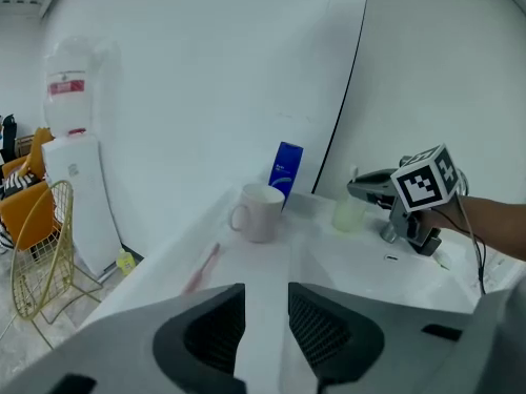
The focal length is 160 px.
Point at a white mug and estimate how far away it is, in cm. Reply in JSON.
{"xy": [257, 213], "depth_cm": 26.7}
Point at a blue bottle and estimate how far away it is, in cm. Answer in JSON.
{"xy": [285, 169], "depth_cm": 33.6}
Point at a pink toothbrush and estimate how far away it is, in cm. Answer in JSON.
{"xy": [200, 266], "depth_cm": 22.1}
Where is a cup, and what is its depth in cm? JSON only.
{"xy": [347, 213], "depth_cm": 35.6}
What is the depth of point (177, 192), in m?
0.57
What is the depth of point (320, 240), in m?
0.37
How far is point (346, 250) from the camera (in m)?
0.37
